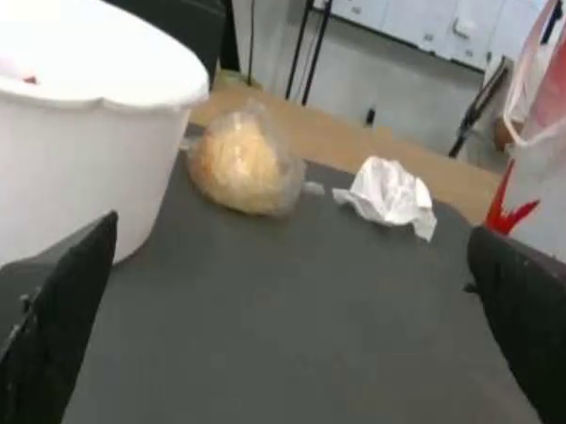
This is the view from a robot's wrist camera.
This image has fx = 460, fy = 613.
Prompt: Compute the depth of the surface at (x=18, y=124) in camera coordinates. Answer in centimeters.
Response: approximately 19.2 centimeters

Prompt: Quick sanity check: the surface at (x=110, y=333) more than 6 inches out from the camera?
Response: yes

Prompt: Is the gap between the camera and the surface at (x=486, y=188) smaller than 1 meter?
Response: yes

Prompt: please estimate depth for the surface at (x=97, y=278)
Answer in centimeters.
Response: approximately 11.2 centimeters

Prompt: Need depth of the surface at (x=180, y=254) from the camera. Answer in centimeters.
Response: approximately 32.0 centimeters

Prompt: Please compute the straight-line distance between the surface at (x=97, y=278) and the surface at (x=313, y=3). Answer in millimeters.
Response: approximately 2866 millimeters

